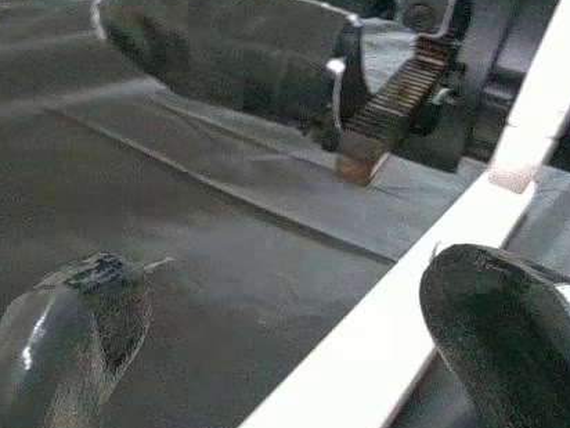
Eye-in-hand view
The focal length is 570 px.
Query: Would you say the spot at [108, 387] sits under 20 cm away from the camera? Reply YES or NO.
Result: YES.
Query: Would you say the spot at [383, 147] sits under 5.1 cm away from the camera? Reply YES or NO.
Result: NO.
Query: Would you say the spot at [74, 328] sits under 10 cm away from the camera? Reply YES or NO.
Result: YES.
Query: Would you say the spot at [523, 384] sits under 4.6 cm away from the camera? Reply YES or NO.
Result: NO.
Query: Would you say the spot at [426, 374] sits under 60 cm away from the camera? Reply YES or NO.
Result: YES.
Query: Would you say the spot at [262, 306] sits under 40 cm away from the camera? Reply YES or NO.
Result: YES.
